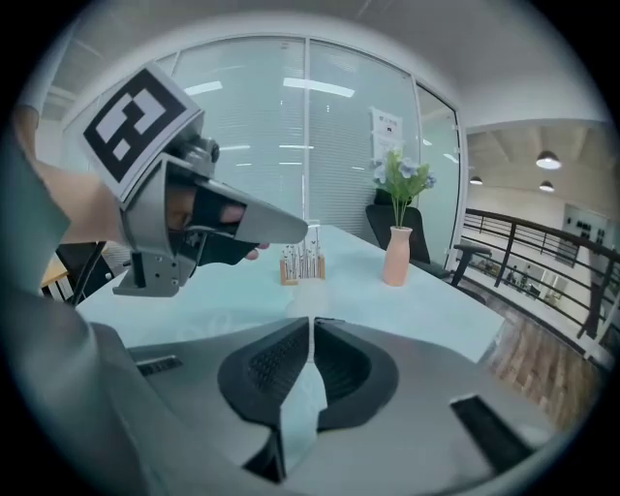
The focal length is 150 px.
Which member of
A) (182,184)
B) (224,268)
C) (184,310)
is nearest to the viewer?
(182,184)

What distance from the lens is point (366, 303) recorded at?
25.7 cm

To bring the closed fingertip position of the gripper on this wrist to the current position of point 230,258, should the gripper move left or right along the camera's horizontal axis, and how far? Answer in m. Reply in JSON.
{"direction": "left", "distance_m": 0.076}

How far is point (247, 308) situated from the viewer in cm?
24.8

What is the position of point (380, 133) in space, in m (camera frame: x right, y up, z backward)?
(0.565, 0.906, -0.941)

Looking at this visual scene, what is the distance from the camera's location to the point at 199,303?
9.69 inches

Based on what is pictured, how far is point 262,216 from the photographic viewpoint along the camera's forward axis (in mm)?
92

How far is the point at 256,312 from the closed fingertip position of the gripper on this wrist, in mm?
174

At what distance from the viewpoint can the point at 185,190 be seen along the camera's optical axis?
73mm

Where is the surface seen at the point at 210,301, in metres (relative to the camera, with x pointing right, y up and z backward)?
(-0.206, -0.117, -0.256)

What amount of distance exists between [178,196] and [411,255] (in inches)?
45.78

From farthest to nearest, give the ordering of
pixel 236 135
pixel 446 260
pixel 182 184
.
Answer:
1. pixel 446 260
2. pixel 236 135
3. pixel 182 184

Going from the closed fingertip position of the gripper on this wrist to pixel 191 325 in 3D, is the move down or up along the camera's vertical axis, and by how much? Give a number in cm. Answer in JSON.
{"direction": "down", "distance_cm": 8.6}

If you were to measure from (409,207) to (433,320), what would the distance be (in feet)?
3.630

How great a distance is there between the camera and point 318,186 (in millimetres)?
980

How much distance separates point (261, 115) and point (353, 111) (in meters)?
0.683

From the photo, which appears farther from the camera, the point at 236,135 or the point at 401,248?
the point at 236,135

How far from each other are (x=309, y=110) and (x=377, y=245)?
1.189 metres

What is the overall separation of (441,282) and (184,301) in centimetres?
61.0

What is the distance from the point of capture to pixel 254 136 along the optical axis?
78.9 centimetres

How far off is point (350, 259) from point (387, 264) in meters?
0.160

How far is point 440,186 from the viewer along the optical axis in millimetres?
1277

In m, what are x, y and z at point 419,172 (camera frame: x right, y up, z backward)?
(0.226, 0.149, -0.241)

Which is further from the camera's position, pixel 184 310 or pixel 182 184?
pixel 184 310

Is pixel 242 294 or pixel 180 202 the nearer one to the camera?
pixel 180 202

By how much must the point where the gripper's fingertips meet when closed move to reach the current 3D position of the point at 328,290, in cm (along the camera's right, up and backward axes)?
(4.7, -4.4, -20.0)

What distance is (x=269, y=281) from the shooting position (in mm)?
343
